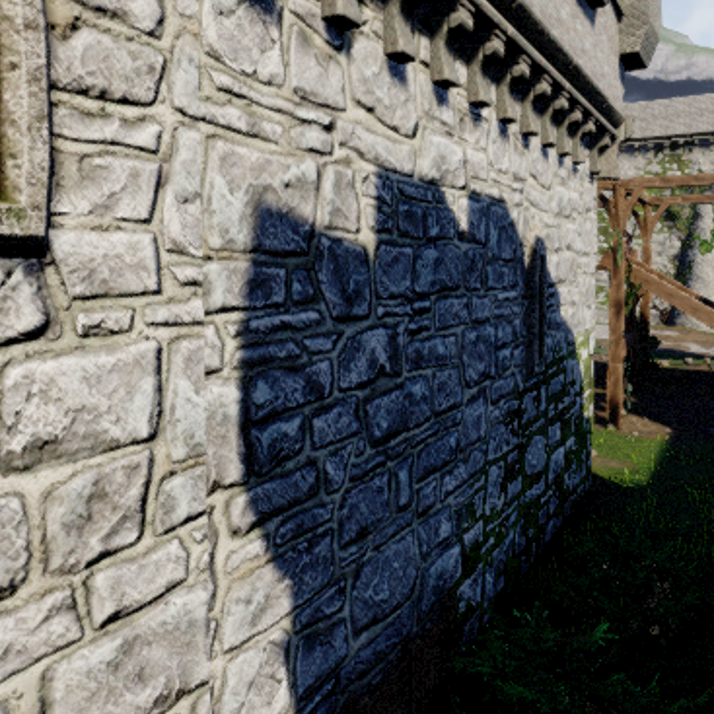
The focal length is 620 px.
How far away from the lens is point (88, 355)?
3590 mm

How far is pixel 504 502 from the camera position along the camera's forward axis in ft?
31.3

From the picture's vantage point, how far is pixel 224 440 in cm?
455

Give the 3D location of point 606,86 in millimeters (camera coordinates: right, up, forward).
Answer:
(4950, 5372, 11567)

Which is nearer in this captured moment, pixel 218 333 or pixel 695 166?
pixel 218 333

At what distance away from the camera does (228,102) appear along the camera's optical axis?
4.28m

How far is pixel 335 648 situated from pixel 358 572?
664 millimetres

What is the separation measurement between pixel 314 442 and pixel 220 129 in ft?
8.60

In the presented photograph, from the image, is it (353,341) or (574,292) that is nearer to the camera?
(353,341)

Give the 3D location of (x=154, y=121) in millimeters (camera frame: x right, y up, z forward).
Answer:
(-1206, 1426, 3776)

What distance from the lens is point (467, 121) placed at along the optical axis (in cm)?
751

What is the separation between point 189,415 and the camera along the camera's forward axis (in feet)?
13.9

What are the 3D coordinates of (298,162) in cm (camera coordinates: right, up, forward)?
(-45, 157, 493)

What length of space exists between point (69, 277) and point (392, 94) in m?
3.85

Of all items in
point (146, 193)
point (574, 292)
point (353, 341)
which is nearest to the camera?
point (146, 193)

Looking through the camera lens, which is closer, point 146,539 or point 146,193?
point 146,193

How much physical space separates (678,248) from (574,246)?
35797 mm

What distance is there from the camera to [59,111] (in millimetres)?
3305

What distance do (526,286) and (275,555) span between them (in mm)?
6329

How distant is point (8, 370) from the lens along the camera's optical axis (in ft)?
10.7

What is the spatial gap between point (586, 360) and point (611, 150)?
189 inches

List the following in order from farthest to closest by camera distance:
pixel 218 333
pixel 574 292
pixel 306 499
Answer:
pixel 574 292
pixel 306 499
pixel 218 333

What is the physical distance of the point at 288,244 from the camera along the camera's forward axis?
4925mm
